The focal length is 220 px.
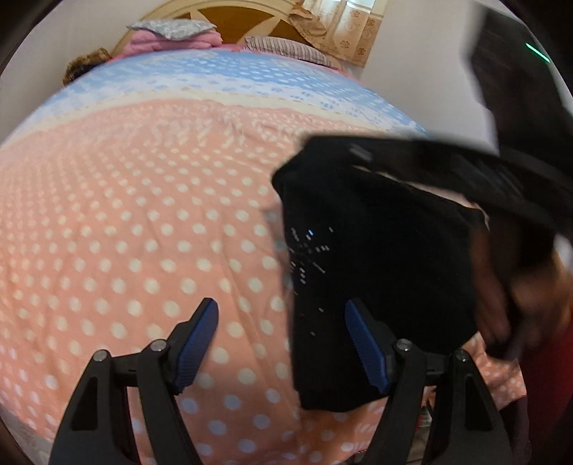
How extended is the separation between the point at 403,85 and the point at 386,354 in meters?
2.07

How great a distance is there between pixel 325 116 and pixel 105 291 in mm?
425

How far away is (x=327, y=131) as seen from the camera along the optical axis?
30.6cm

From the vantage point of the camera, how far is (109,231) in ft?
0.43

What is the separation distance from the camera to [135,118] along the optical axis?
0.23 m

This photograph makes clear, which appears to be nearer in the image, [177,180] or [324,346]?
[324,346]

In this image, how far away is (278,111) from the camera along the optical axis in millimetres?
321

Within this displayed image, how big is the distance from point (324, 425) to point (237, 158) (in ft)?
0.82

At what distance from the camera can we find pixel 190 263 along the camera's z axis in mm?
138

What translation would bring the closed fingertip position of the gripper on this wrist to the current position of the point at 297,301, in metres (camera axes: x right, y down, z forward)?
(0.011, 0.000, -0.002)

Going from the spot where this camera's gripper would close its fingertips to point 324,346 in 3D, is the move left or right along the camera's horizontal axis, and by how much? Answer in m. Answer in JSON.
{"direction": "right", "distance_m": 0.026}

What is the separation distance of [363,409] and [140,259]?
18.5 centimetres

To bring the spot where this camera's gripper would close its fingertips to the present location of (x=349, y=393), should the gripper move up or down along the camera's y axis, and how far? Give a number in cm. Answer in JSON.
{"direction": "down", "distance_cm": 5.0}

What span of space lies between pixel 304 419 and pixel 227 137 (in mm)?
288

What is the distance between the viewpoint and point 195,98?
0.29 meters

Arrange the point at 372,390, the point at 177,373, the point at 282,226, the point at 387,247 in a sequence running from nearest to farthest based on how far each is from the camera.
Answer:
the point at 177,373, the point at 372,390, the point at 387,247, the point at 282,226

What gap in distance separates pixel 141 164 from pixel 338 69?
162.2 centimetres

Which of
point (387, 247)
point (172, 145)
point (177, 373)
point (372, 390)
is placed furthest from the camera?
point (172, 145)

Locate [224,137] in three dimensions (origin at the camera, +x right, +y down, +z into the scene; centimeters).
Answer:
(-6.9, -13.2, 24.2)

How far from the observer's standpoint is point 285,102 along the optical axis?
1.186 ft

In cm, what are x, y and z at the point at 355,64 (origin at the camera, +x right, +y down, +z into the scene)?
(65.6, -155.9, 133.8)

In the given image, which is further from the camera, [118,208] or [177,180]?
[177,180]

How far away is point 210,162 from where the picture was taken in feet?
0.68

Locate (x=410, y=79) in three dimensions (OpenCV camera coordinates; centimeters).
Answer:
(106.9, -135.0, 116.8)

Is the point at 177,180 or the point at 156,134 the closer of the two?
the point at 177,180

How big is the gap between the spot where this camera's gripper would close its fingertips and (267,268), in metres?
0.03

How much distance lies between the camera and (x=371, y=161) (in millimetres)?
101
